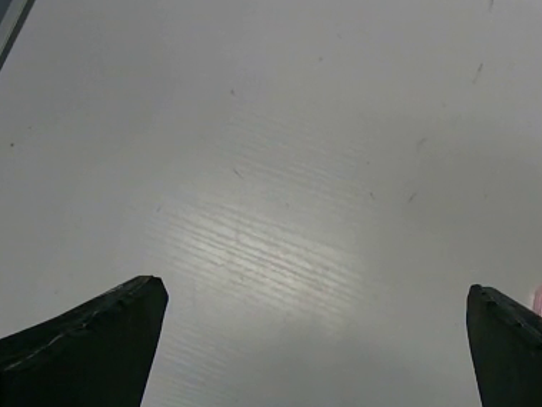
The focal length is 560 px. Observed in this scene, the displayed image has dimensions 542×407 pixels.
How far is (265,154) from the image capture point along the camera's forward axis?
378 mm

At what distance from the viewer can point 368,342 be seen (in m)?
0.35

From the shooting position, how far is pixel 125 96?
1.281ft

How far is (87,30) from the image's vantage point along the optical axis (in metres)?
0.40

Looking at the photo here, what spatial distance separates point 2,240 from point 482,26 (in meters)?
0.35

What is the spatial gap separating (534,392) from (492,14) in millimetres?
360

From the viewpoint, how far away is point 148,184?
378 millimetres

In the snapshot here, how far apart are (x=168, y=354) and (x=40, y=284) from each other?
0.302 ft

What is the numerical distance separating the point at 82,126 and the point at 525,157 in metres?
0.30

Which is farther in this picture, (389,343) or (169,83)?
(169,83)

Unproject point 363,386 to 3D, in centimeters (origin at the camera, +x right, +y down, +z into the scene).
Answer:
(5.9, 11.5, 34.5)

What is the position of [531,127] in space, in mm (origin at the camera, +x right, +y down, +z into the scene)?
(180, -53, 373)

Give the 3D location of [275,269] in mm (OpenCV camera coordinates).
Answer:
(3, 42, 363)

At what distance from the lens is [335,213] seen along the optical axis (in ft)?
1.21

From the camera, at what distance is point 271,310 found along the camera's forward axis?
14.07 inches

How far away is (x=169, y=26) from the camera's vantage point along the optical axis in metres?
0.40

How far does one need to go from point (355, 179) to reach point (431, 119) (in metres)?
0.07

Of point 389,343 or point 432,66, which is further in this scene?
point 432,66

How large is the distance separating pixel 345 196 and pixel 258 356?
11.7 centimetres

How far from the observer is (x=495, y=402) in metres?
0.12

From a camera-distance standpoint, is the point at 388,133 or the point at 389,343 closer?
the point at 389,343
